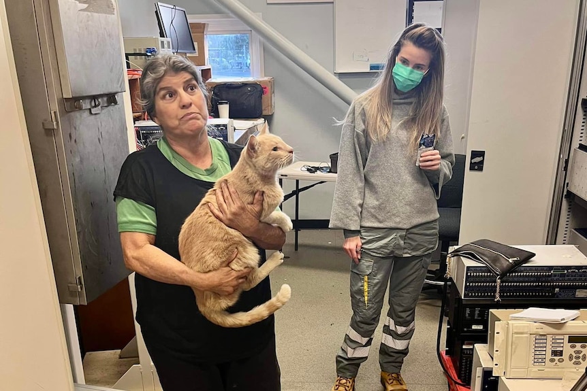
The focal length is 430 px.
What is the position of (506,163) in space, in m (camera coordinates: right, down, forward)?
(1.12, -0.17, 2.25)

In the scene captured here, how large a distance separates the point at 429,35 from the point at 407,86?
184 mm

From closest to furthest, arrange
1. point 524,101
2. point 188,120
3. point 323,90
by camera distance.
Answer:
point 188,120, point 524,101, point 323,90

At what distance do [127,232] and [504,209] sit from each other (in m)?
2.05

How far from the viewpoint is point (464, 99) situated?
11.5 ft

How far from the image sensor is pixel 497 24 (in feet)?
6.82

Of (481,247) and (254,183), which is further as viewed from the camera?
(481,247)

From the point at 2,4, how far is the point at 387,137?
1245 mm

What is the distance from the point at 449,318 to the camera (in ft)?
6.86

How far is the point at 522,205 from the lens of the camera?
229 centimetres

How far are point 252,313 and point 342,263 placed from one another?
232 cm

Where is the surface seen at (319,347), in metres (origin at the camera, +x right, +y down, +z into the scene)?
(0.14, 0.86, 2.42)

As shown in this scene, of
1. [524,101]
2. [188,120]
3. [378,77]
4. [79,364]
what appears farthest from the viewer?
[524,101]

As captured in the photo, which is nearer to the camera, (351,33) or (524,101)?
(524,101)

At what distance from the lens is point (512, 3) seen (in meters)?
2.04

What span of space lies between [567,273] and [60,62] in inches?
80.8

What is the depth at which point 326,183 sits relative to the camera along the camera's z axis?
3.50 m

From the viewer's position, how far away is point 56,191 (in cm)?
102

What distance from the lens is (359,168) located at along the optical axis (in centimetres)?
172

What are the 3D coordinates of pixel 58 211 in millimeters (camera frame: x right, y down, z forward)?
(-568, 40, 1039)

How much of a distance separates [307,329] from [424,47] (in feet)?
5.73

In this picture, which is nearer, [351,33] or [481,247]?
[481,247]

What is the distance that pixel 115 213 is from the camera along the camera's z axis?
1152mm
